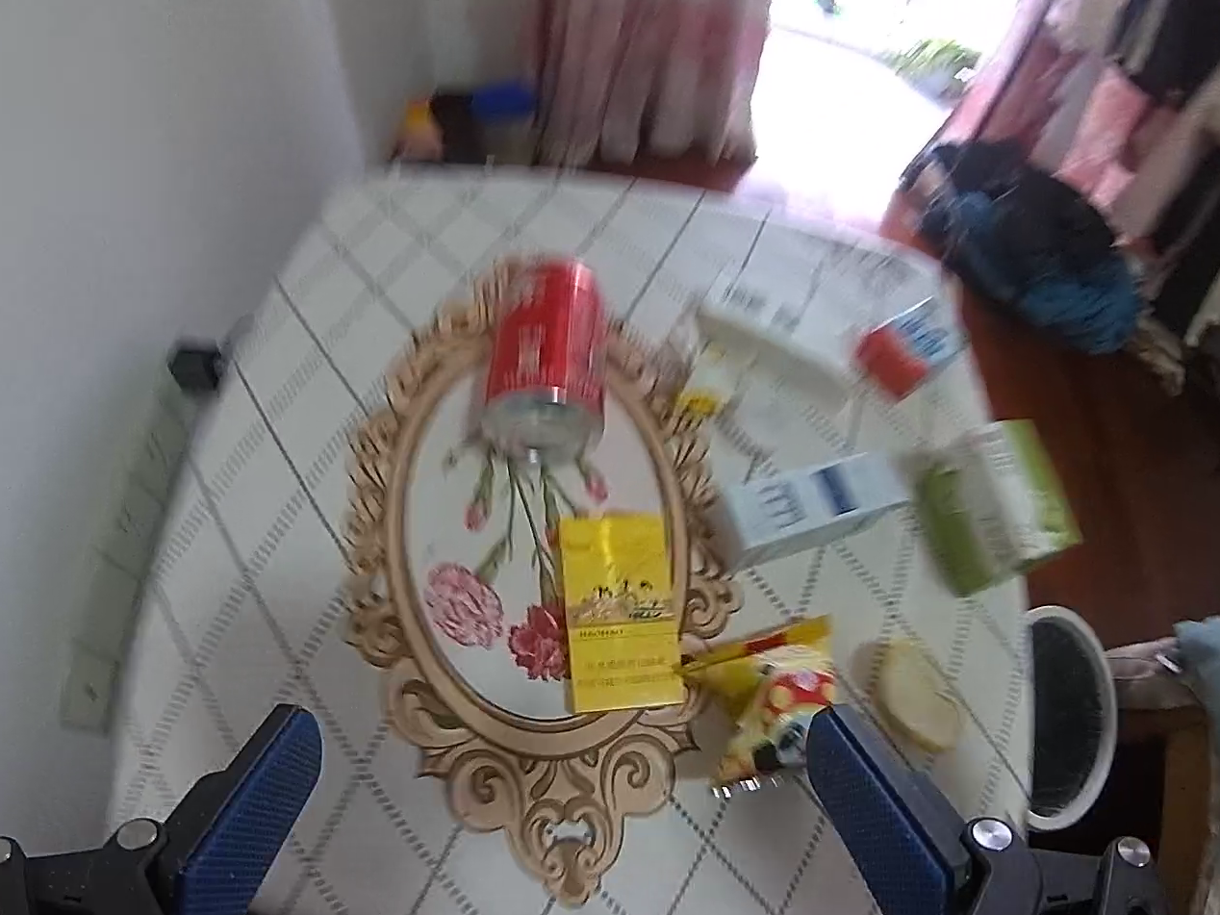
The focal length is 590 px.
Operator: When the green box near (993, 507) is moved to the yellow snack packet, does it go right or left in the photo?
[A] left
[B] right
Robot: [A]
Operator: Right or left: which way would the red-blue carton near (907, 348) need to move to be horizontally centred in the frame?
[A] right
[B] left
Robot: [B]
Operator: In the wrist camera's frame, what's the left/right, up/down and forward/back translation from the white-blue carton near (810, 507) to the yellow snack packet near (767, 690)?
[A] left by 2 inches, down by 3 inches, back by 2 inches
[B] right by 2 inches, up by 3 inches, back by 2 inches
[C] left by 2 inches, up by 3 inches, back by 2 inches
[D] right by 2 inches, down by 3 inches, back by 2 inches
Robot: [A]
